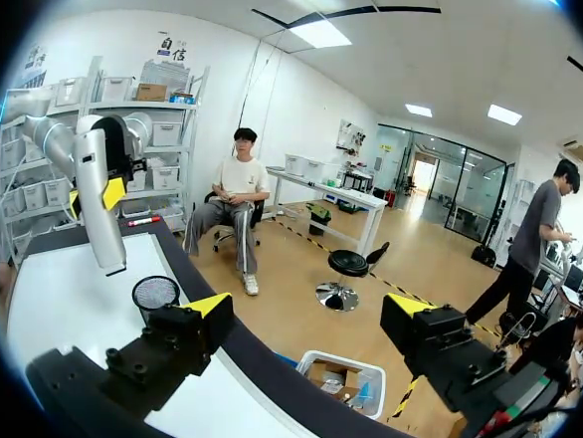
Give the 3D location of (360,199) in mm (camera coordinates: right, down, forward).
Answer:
(674, -192, 1969)

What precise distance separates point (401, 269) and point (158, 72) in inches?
135.31

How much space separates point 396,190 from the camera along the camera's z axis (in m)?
5.350

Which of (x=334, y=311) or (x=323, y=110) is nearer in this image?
(x=334, y=311)

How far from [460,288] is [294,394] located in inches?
108.59

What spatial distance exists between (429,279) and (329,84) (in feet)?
12.953

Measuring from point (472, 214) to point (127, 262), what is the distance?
6.564m

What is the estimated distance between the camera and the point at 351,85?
3731mm

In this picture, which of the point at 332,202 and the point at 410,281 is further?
the point at 332,202

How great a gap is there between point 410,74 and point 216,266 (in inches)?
152.64

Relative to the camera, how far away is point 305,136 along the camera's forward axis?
12.062 feet

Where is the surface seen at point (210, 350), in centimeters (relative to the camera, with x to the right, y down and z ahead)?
(-3.3, 5.3, 6.8)

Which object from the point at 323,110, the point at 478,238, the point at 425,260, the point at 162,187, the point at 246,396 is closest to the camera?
the point at 246,396

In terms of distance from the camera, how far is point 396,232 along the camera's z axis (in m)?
3.561

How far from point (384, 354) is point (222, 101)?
3.178 metres

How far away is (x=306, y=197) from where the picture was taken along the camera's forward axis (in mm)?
4336

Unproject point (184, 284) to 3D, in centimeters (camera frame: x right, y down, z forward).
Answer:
(-26.2, 15.6, 44.5)

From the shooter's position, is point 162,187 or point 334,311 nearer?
point 334,311

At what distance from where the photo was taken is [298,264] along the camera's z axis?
6.928 ft

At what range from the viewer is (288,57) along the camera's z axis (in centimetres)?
272.3

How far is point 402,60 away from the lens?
208.7cm

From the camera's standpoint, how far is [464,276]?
7.243 feet

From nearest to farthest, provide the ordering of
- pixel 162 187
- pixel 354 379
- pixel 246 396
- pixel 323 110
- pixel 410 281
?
pixel 246 396 → pixel 354 379 → pixel 162 187 → pixel 410 281 → pixel 323 110
